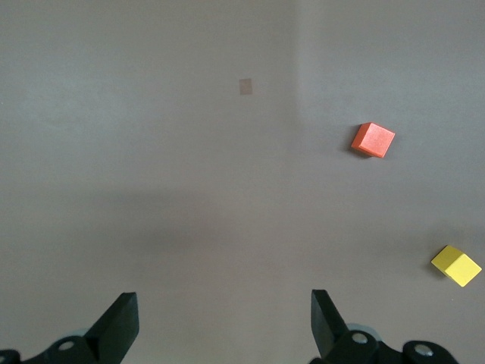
[request] i wonder if the red block is wider than 11 centimetres
(yes/no)
[reply] No.
